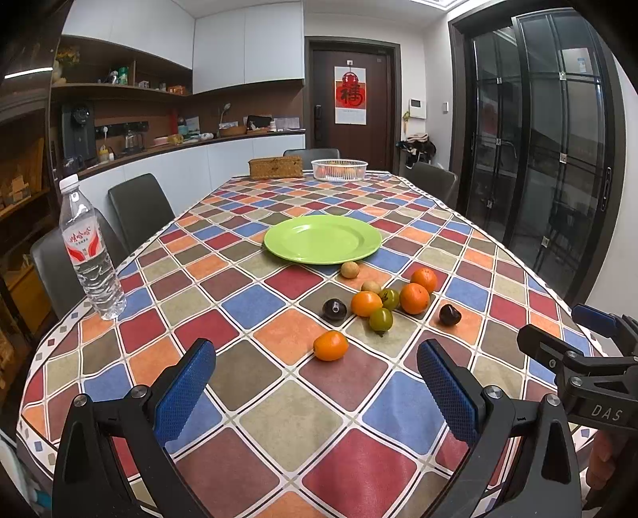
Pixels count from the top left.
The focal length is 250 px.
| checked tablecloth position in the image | (255, 399) |
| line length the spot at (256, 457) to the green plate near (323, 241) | 0.389 meters. |
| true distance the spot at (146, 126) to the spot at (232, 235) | 1.874 meters. |
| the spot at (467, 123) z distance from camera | 1.486 meters. |
